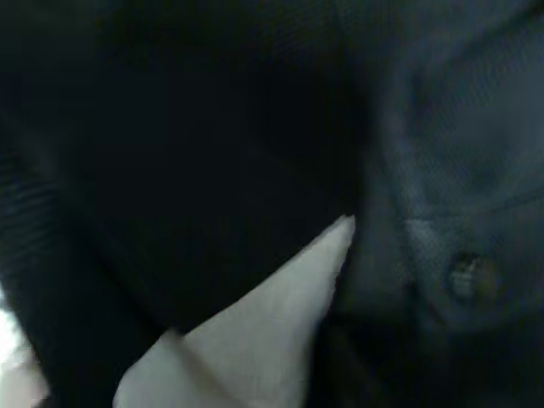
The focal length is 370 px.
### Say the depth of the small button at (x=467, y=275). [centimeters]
11.6cm

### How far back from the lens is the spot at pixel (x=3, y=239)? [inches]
2.4in

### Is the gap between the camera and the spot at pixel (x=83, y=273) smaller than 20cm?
yes

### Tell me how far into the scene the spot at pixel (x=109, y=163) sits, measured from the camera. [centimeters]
7.2cm

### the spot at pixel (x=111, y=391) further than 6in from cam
no

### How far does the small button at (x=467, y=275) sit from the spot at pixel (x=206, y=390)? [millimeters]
87mm

